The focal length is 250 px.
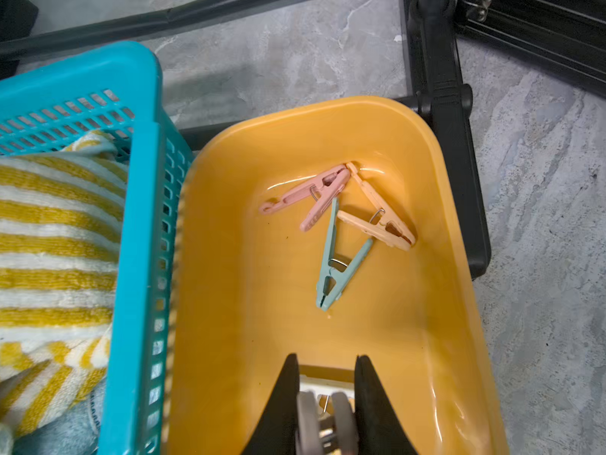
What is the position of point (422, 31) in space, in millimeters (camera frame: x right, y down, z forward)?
(96, -146, 195)

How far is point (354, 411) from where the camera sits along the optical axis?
7.4 centimetres

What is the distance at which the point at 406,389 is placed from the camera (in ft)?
0.559

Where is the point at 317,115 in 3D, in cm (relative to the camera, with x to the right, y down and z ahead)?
(1.1, -7.1, 17.1)

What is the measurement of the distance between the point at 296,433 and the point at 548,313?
19.1 cm

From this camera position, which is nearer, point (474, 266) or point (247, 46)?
point (474, 266)

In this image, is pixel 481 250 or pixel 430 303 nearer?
pixel 481 250

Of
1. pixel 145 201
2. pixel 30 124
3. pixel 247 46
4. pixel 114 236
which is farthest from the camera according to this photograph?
pixel 247 46

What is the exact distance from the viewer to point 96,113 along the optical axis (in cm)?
20.6

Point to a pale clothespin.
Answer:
(340, 385)

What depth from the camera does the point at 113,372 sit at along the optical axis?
11.8 centimetres

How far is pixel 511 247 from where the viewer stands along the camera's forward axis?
17.3cm

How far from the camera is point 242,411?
191 mm

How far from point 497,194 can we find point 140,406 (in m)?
0.247

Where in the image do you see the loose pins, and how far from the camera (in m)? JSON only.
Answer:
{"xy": [332, 243], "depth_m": 0.202}

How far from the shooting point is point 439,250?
0.147 metres

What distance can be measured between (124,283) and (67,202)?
6.4 cm

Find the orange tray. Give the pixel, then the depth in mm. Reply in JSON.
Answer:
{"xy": [230, 275], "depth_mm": 208}

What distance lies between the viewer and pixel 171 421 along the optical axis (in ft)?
0.476

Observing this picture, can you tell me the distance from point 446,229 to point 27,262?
21.7cm
